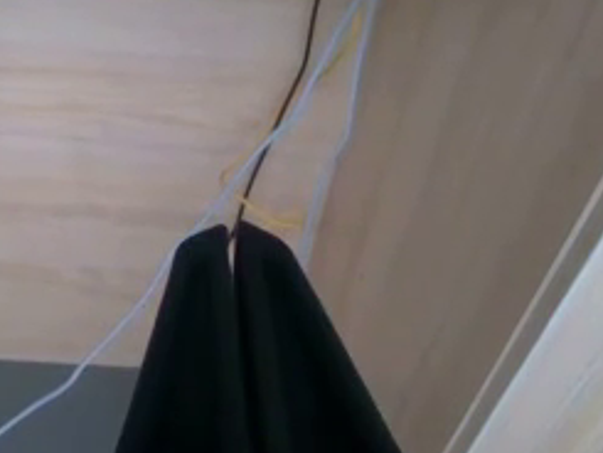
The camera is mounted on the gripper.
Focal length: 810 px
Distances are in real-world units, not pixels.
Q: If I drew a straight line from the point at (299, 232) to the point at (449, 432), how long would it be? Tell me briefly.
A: That's roughly 0.480 m.
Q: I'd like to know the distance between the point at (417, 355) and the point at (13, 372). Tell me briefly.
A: I get 0.691 m.
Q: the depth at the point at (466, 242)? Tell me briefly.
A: Roughly 0.576 m from the viewpoint.
